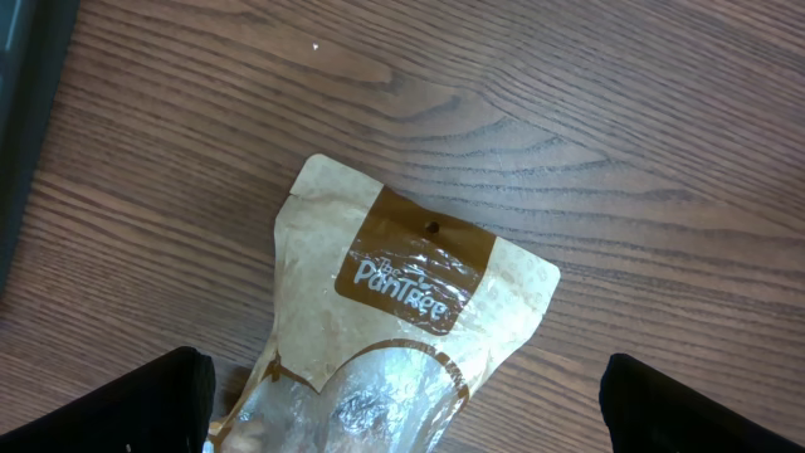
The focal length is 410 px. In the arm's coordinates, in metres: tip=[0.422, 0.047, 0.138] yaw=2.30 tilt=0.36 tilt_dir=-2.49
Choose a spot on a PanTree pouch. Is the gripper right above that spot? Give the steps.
PanTree pouch: pixel (411, 296)
Spot straight below the gripper: (396, 269)
Error right in the picture: about 0.009 m
Error up in the picture: about -0.014 m
Picture right, in the arm's axes = (cos(yaw), sin(yaw)) = (cos(2.30), sin(2.30)) = (-0.666, 0.746)
Picture up, in the arm's axes = (-sin(yaw), cos(yaw)) = (-0.746, -0.666)
Move = error right * picture right + error up * picture up = 0.009 * (-0.666, 0.746) + (-0.014) * (-0.746, -0.666) = (0.004, 0.016) m
New position = tip + move = (0.422, 0.047) + (0.004, 0.016) = (0.426, 0.063) m
Distance to move = sqrt(0.004^2 + 0.016^2) = 0.016 m
Lined up (within 0.02 m)? 0.016 < 0.02, so yes
